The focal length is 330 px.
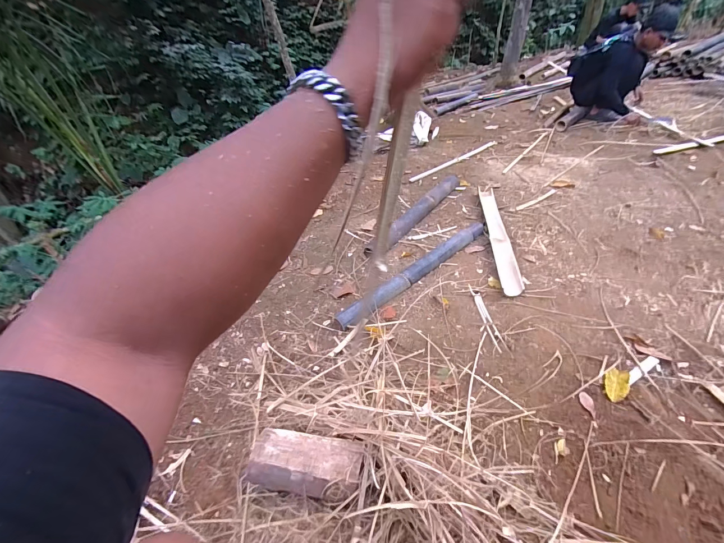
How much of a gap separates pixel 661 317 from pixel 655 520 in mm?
724

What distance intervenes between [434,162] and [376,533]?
2190 mm

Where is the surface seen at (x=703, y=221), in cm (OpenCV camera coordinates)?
(163.6, -23.8, 156.1)

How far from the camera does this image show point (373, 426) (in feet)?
2.711

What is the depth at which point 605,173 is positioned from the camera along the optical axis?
1989mm

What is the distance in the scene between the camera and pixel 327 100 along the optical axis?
0.649 ft

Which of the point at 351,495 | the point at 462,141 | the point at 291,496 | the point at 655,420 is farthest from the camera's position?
the point at 462,141

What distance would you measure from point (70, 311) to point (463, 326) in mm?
1154

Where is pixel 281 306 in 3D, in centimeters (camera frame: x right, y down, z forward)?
(-33.6, 14.6, 136.0)

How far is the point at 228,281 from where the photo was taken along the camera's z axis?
19.0cm

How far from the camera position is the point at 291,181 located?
200 millimetres

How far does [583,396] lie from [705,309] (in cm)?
66.0

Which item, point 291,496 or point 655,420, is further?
point 655,420

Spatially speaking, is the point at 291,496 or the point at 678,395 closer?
the point at 291,496

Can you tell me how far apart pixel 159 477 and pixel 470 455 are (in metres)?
0.798

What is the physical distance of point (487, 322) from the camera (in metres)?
1.178

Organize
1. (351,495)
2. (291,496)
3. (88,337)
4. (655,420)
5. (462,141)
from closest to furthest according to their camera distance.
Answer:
(88,337), (351,495), (291,496), (655,420), (462,141)

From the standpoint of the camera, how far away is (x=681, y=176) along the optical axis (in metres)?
1.886

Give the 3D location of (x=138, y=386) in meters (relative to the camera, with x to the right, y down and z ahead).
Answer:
(-0.114, 0.058, 0.166)

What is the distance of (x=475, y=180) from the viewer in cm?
208.0

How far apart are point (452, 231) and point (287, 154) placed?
1.547 meters

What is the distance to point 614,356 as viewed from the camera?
108.0 cm
